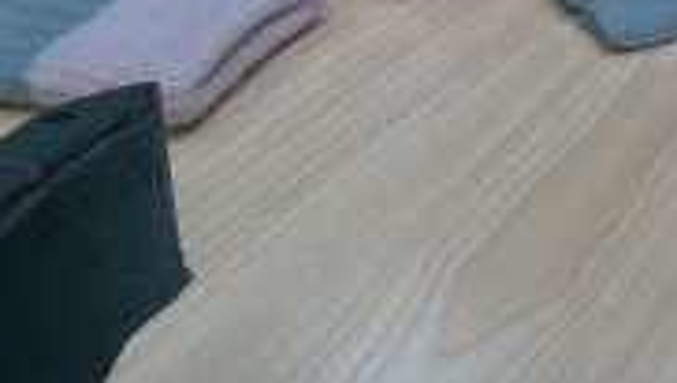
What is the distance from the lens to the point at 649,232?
0.18m

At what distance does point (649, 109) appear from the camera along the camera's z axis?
0.21m

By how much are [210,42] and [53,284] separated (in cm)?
16.3

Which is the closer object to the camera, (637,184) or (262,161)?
(637,184)

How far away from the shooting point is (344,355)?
0.16 metres

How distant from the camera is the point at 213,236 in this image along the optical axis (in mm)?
194

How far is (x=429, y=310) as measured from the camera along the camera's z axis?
0.17m

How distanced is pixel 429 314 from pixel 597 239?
0.04 m

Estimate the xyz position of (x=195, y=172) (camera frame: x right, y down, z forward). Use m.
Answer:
(-0.035, -0.005, 0.214)

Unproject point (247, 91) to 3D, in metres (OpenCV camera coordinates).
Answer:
(-0.025, -0.029, 0.240)

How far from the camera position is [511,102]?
8.79 inches

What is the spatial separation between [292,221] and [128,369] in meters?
0.05

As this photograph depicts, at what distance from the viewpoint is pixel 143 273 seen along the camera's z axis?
9.2cm

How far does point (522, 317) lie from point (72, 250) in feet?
0.35

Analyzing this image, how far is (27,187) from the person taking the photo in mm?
75

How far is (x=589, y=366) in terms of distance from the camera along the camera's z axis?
155 mm

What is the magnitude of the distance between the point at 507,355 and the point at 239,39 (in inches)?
5.08

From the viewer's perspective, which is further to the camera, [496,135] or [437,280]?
[496,135]

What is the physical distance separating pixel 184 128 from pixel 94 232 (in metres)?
0.15

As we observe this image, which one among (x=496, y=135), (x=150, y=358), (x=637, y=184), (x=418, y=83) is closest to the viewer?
(x=150, y=358)

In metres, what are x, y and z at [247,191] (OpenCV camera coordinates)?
(-0.021, -0.001, 0.205)

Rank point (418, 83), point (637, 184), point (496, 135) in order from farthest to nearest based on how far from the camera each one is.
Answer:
point (418, 83) → point (496, 135) → point (637, 184)

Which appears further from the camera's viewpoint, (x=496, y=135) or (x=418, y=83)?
(x=418, y=83)
